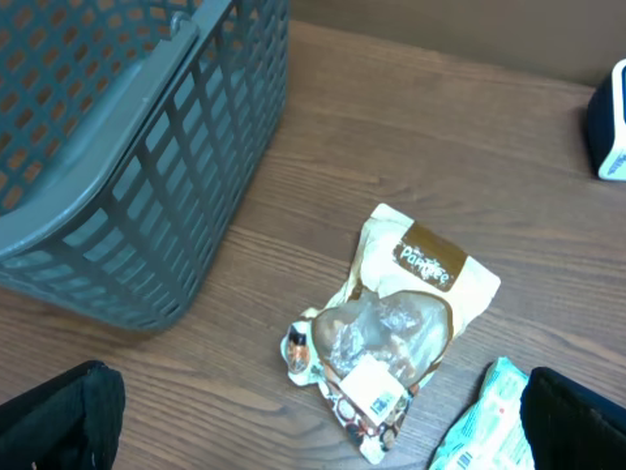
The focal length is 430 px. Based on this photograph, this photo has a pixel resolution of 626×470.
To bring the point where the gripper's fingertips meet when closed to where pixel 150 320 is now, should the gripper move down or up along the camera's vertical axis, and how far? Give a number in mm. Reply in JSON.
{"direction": "down", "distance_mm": 40}

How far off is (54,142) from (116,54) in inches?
6.01

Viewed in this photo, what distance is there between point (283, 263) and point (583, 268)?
0.331m

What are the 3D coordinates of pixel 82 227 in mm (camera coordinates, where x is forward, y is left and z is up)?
(238, 129, 4)

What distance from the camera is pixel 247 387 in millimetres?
411

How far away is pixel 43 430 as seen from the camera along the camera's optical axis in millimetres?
73

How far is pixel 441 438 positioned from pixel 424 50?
1.744 ft

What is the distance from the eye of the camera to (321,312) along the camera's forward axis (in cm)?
41.4

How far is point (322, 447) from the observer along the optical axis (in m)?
0.384

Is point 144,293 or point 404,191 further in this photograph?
point 404,191

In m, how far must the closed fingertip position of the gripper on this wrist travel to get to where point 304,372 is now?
0.304

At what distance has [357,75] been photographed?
614mm

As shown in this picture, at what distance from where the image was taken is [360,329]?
396 millimetres

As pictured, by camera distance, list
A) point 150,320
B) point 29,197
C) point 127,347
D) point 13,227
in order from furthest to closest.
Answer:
point 29,197, point 127,347, point 150,320, point 13,227

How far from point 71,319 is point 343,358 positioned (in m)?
0.292

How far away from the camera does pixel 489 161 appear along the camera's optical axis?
1.747 ft

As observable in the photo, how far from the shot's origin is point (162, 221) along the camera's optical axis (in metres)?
0.296

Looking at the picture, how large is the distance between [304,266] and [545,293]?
261 millimetres

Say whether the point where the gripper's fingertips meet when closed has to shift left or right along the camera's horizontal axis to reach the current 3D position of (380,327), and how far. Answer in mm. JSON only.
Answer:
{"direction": "right", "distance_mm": 63}

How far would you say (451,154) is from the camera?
1.771ft

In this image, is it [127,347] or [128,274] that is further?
[127,347]

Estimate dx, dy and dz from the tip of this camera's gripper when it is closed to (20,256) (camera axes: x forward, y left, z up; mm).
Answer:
(113, 144, 23)

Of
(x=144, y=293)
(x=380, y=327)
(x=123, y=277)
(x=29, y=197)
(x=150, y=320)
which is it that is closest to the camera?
(x=123, y=277)

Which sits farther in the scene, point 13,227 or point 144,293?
point 144,293

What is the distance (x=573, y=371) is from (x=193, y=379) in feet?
1.223

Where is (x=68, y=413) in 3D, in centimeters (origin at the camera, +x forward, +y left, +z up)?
(8.0, 4.6, -3.4)

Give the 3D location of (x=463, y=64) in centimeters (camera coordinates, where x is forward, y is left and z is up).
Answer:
(62.0, -22.2, 25.1)
